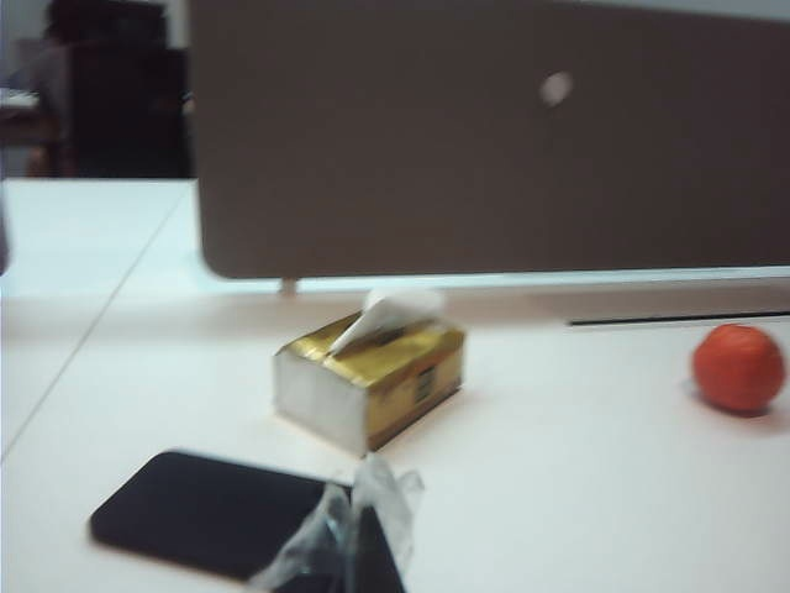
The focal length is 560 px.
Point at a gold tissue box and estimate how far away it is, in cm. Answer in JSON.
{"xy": [358, 395], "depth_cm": 39.6}
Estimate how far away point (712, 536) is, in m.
0.355
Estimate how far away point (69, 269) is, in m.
0.744
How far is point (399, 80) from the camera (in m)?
0.621
